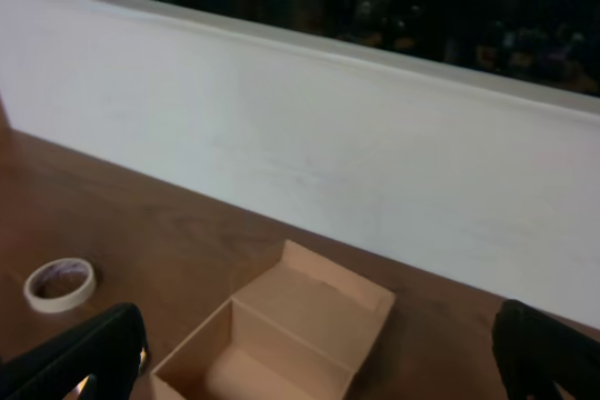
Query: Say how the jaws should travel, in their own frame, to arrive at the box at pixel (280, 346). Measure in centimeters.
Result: left 4.9, then down 30.6, then forward 28.1
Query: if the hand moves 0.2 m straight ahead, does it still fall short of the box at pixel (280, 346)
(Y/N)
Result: Y
